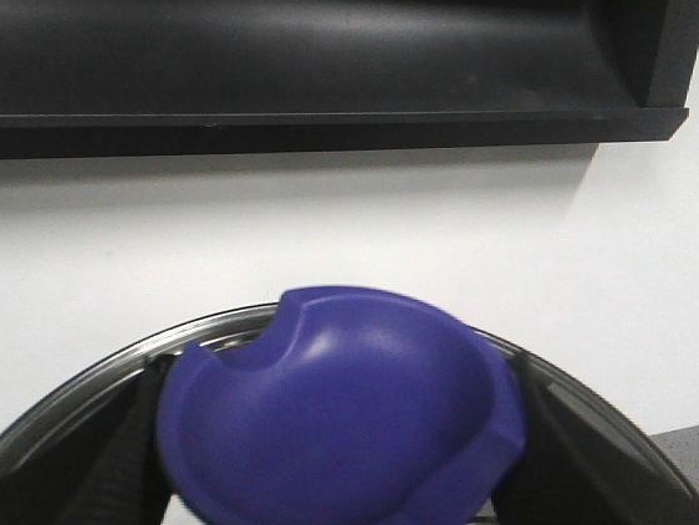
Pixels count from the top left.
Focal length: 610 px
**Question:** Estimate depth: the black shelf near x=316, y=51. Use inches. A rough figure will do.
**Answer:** 14 inches

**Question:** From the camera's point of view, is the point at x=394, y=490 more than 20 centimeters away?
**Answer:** No

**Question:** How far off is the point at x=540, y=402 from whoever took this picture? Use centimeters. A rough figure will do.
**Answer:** 10 centimeters

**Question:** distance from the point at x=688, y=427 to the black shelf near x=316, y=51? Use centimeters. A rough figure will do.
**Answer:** 53 centimeters

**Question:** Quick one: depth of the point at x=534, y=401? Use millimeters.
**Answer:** 97 millimeters

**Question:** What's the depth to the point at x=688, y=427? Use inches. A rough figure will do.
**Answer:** 25 inches

